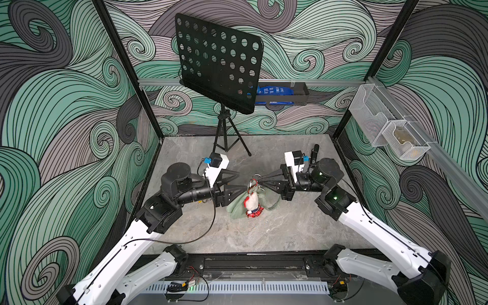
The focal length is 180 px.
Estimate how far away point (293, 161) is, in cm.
49.7
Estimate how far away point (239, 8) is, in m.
0.741
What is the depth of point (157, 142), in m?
1.255
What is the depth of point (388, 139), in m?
0.732
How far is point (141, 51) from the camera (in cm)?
86.8
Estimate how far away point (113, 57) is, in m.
0.822
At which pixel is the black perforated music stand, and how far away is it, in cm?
(224, 64), 68.1 cm
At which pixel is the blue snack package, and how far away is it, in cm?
(267, 90), 93.7 cm
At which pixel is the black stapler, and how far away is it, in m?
(315, 151), 1.104 m
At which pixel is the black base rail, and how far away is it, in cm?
(288, 265), 75.9 cm
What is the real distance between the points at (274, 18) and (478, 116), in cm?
74.5
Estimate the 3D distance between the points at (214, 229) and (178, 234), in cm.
15.9
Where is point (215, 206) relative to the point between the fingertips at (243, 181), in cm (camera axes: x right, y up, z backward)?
-7.6, -5.9, 5.6
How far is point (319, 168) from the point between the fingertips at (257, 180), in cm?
18.1
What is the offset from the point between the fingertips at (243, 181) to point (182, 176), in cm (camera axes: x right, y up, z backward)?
-14.5, 3.3, 13.1
